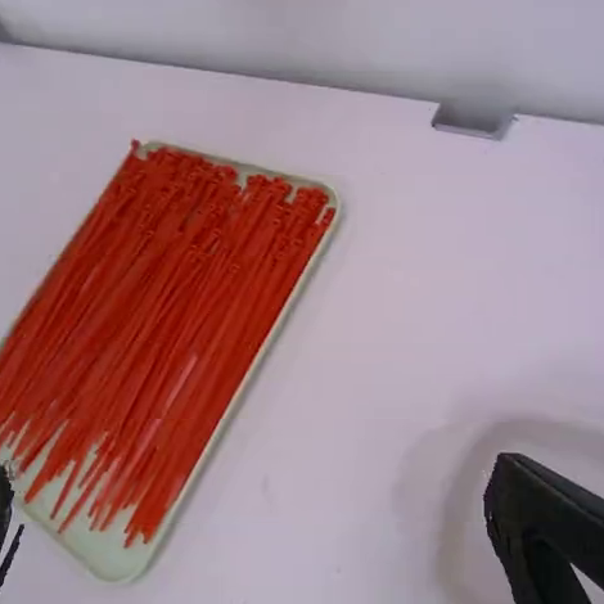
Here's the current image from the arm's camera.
What's the along-axis gap between the gripper tips and the tray at 111,567? I need it in m. Around 0.186 m
If I want the fingers aimed exactly at the tray at 111,567, how do I shift them without going forward? I need it in m. Left by 0.106 m / down by 0.279 m
